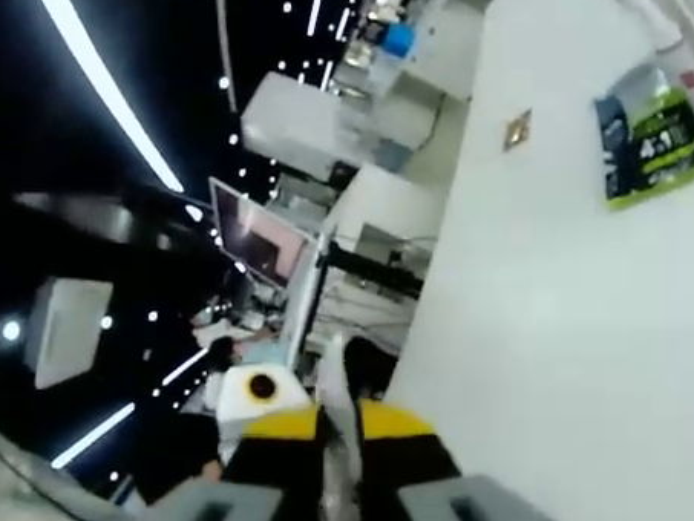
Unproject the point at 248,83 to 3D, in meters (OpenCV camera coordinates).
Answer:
(-1.463, -2.671, 4.142)

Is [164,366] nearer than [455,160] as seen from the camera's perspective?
No

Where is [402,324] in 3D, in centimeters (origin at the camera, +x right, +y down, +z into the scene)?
(34.0, 39.1, 193.1)

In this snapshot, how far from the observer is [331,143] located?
426.7 centimetres

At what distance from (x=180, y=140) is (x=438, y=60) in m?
3.03

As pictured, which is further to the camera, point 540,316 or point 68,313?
point 68,313

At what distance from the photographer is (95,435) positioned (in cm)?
258.9

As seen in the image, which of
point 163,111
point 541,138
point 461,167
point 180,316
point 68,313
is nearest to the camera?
point 541,138

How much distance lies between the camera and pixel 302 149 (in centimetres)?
441.3

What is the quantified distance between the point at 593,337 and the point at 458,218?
34.7 cm

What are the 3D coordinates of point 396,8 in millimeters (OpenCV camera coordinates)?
(886, -4417, 4291)

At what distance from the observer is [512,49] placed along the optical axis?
482mm

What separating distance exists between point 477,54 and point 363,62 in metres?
3.07

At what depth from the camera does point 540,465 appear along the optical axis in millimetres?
178

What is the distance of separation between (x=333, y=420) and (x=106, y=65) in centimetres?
229.3

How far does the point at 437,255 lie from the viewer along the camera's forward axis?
53.9 centimetres

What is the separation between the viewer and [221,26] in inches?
98.70

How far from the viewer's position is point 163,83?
2.45 meters

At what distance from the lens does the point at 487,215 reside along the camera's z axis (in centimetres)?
42.3

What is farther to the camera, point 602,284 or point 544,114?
point 544,114

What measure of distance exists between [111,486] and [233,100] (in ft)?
20.80

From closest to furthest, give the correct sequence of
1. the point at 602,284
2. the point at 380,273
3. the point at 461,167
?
the point at 602,284 < the point at 461,167 < the point at 380,273

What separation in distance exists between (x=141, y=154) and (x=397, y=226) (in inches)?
87.89
